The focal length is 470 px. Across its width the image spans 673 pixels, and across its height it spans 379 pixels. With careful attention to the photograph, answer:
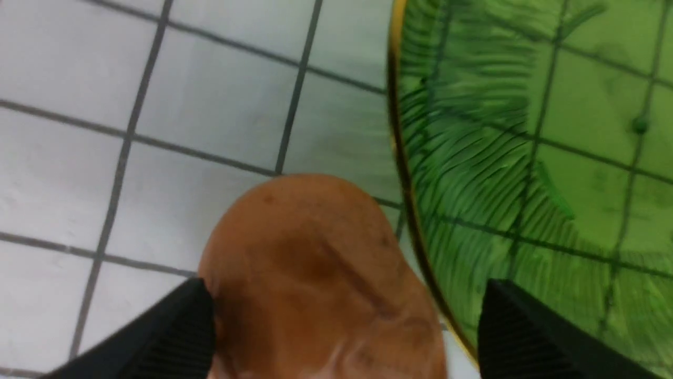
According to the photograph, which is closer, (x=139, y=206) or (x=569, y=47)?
(x=139, y=206)

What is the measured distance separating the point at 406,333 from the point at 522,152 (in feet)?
0.33

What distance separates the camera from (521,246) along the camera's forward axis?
183 millimetres

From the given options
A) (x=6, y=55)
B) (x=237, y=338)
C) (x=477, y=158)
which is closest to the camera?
(x=237, y=338)

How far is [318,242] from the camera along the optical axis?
11.3 centimetres

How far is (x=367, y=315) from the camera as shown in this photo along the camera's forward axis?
0.366ft

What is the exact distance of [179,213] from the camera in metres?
0.15

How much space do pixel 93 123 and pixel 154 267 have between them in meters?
0.05

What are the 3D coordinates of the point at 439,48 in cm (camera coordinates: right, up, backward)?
(3.7, 5.3, -17.3)

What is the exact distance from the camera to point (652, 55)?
0.20 m

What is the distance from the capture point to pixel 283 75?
0.16 m

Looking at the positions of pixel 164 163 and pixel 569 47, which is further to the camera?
pixel 569 47

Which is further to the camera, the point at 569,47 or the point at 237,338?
the point at 569,47

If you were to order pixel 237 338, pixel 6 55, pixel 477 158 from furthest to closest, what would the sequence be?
1. pixel 477 158
2. pixel 6 55
3. pixel 237 338

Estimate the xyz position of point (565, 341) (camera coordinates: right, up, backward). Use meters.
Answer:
(0.040, -0.026, -0.085)

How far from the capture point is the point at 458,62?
0.578ft

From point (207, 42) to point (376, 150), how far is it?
67 mm

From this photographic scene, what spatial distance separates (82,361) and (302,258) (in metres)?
0.05

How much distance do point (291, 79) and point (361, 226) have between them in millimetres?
68

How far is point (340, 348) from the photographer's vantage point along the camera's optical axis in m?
0.11

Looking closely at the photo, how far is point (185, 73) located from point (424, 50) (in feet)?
0.27

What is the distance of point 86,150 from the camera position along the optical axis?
14.7 centimetres

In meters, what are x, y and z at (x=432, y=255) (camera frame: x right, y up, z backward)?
(0.032, -0.020, -0.160)
